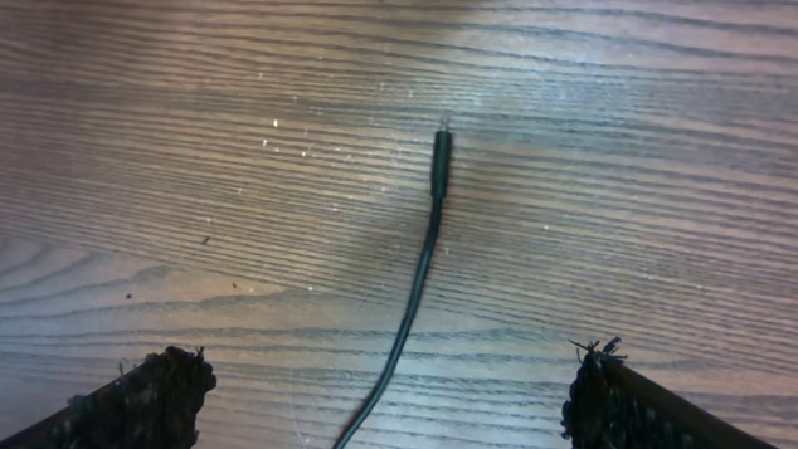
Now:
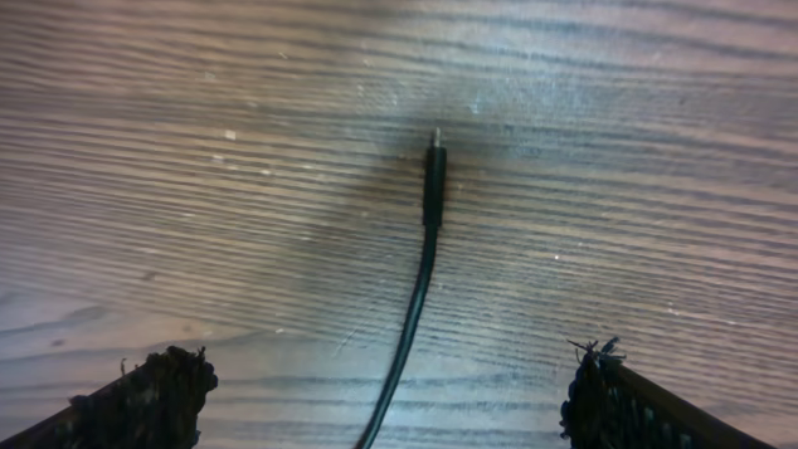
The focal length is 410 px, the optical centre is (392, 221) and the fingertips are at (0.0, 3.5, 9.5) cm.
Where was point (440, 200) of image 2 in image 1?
[446, 177]
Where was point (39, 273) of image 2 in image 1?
[117, 237]
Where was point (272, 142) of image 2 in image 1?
[309, 129]
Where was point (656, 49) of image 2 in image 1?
[628, 51]
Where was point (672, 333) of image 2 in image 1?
[647, 296]
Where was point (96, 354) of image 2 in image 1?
[159, 306]
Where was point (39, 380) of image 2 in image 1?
[114, 327]
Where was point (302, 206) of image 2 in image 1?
[332, 182]
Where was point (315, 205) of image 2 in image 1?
[343, 181]
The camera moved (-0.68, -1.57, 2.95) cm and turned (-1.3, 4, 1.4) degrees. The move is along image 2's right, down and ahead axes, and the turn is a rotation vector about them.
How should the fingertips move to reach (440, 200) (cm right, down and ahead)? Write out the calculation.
In image 1: (446, 177)
Lens distortion: small
Without the rotation = (446, 177) rotated by (1.3, -4, -1.4) degrees = (416, 167)
Disparity in y = 167 - 200 = -33 px
Pixels from centre = 167 - 221 = -54 px
Depth = (focal length * move down - pixels from centre * move ahead) / disparity = (410 * (-1.57) - (-54) * 2.95) / (-33) = (-643.7 - (-159.3)) / (-33) = -484.4 / (-33) = 14.7 cm
Right of the camera = (x - centre x) * depth / focal length = (440 - 392) * 14.7 / 410 = 1.7 cm
Down from the camera = (y - centre y) * depth / focal length = (200 - 221) * 14.7 / 410 = -0.8 cm
Offset = (right, down, depth) - fingertips = (1.7, -0.8, 14.7) - (0.0, 3.5, 9.5) = (1.7, -4.3, 5.2) cm
Between the fingers? no
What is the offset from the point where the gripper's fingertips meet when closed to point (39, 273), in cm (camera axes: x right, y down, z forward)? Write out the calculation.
In image 1: (117, 237)
Lens distortion: small
Without the rotation = (117, 237) rotated by (1.3, -4, -1.4) degrees = (74, 236)
Disparity in y = 236 - 273 = -37 px
Pixels from centre = 236 - 221 = 15 px
Depth = (focal length * move down - pixels from centre * move ahead) / disparity = (410 * (-1.57) - 15 * 2.95) / (-37) = (-643.7 - 44.25) / (-37) = -687.95 / (-37) = 18.6 cm
Right of the camera ~ -16.3 cm
Down from the camera ~ 2.4 cm
Offset = (right, down, depth) - fingertips = (-16.3, 2.4, 18.6) - (0.0, 3.5, 9.5) = (-16.3, -1.1, 9.1) cm
Between the fingers? no
